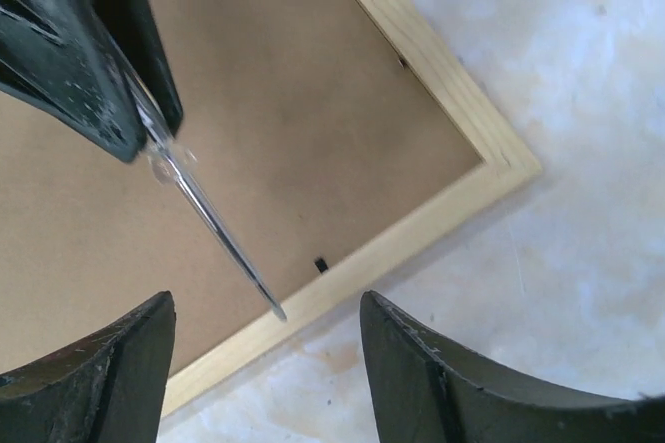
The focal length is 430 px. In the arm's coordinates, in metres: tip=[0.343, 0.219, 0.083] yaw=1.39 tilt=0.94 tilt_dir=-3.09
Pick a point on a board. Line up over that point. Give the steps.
Board: at (357, 155)
Spot straight below the gripper: (307, 290)
Error right in the picture: about 0.023 m
Error up in the picture: about 0.063 m
Picture right, in the arm's axes = (cos(yaw), sin(yaw)) = (cos(1.39), sin(1.39)) = (0.180, 0.984)
Picture up, in the arm's axes = (-sin(yaw), cos(yaw)) = (-0.984, 0.180)
Move = error right * picture right + error up * picture up = 0.023 * (0.180, 0.984) + 0.063 * (-0.984, 0.180) = (-0.058, 0.034) m
Target = tip + move = (0.343, 0.219) + (-0.058, 0.034) = (0.285, 0.253) m
Length of the move = sqrt((-0.058)^2 + 0.034^2) = 0.067 m
Lined up to begin with (within 0.02 m)? 0.067 >= 0.02, so no
